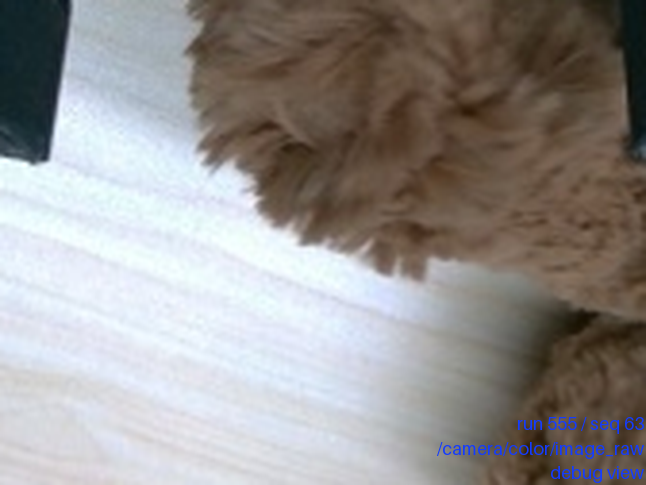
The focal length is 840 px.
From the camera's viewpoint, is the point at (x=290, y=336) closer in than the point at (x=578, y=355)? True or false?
False

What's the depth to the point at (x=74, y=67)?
17.2 cm

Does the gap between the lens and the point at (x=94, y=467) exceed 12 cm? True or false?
True

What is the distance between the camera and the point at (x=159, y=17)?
16.8 cm

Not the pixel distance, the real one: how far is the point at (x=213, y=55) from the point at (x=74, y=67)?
7.8 cm

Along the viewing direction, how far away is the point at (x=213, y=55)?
10.4 cm

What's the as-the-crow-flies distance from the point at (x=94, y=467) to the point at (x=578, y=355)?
12.4 cm

